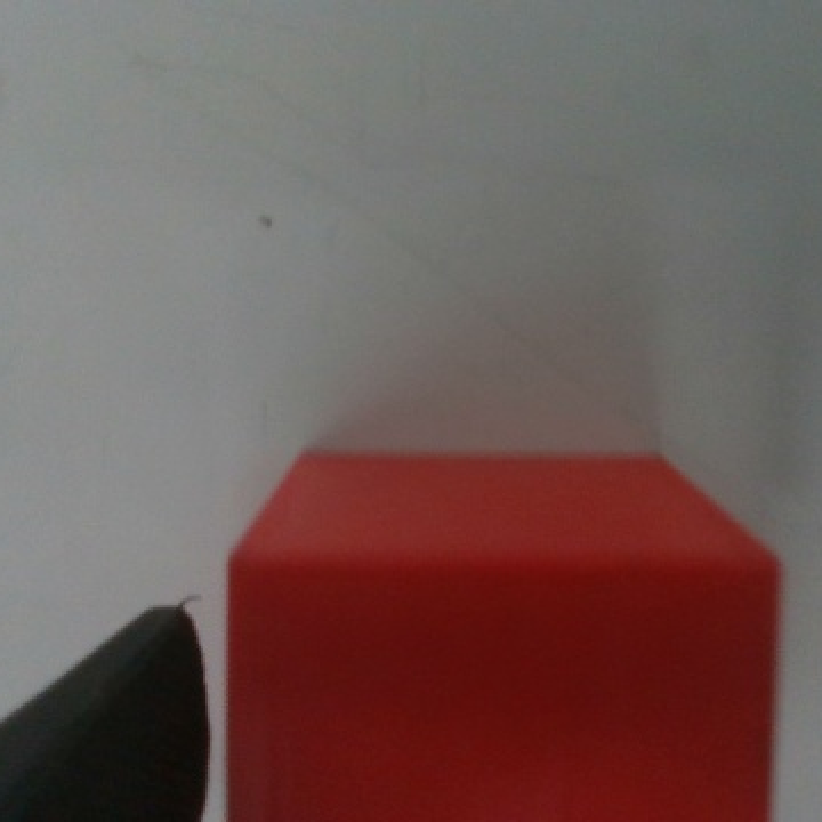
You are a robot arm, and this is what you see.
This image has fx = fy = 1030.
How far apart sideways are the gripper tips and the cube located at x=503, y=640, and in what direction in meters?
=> 0.002 to the left
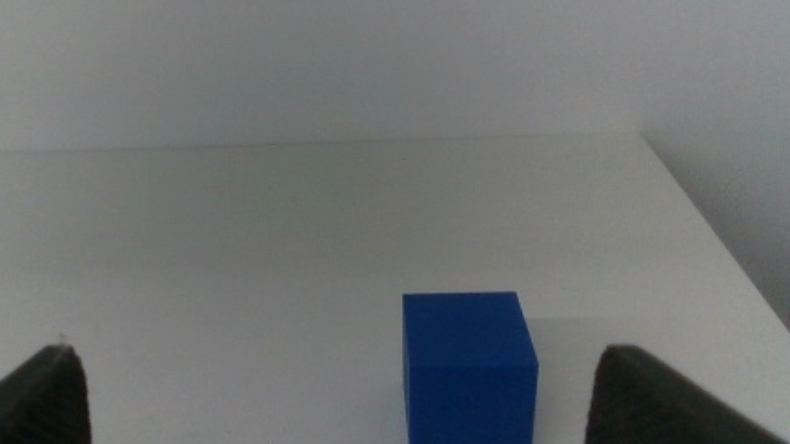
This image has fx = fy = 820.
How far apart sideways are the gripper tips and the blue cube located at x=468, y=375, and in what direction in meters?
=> 0.060 to the right
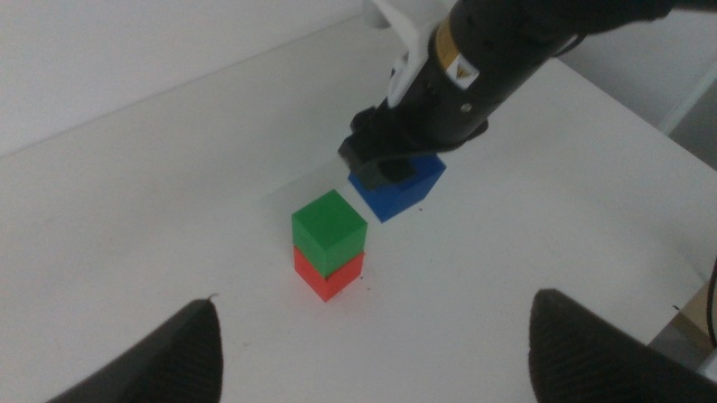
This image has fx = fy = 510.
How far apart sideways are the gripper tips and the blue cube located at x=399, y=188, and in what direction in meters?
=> 0.028 to the right
